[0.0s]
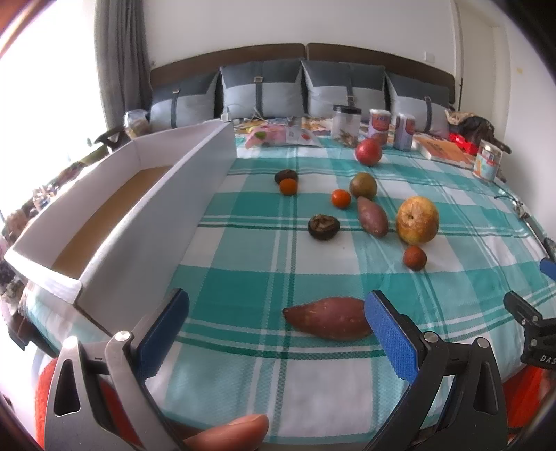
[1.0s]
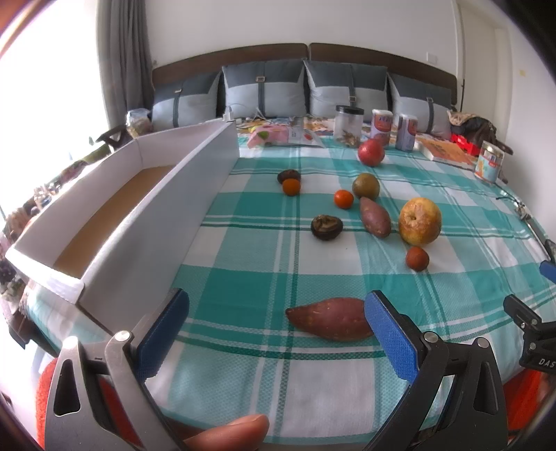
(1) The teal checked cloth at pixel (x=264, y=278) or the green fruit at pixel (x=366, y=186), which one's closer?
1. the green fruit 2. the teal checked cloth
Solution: 2
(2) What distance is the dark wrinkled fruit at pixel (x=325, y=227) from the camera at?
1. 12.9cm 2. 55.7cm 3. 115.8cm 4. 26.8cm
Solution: 4
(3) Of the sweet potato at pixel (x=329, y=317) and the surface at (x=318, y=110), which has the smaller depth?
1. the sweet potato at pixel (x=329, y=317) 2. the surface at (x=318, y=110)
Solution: 1
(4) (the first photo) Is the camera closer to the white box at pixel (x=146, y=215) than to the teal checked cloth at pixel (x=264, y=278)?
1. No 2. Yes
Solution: 2
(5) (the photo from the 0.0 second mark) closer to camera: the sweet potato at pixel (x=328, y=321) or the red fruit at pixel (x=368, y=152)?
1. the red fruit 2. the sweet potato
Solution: 2
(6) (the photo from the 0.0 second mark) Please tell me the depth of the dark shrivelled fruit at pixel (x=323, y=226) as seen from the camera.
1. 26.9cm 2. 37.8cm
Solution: 1
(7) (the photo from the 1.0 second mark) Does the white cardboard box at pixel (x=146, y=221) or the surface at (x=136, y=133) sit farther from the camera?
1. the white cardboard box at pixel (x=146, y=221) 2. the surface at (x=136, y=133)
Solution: 2
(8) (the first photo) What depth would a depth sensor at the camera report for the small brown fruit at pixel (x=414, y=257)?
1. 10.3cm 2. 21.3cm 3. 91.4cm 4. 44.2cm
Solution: 2
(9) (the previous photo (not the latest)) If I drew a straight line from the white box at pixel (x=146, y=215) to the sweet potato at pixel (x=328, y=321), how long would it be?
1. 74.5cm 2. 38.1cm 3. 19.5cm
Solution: 3
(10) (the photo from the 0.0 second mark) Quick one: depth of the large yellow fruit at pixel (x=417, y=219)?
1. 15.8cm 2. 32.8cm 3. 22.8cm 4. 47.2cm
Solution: 3
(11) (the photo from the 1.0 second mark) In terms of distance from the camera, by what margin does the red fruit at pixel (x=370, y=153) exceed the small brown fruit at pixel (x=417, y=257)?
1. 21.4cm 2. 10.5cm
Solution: 1
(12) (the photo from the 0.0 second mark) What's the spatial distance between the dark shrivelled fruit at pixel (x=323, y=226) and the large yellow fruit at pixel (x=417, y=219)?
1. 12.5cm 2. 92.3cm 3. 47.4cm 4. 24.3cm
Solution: 1
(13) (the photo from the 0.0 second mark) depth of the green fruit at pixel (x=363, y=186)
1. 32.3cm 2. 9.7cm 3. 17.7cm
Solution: 1
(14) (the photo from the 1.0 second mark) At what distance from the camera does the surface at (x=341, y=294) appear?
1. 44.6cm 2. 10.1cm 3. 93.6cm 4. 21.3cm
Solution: 4
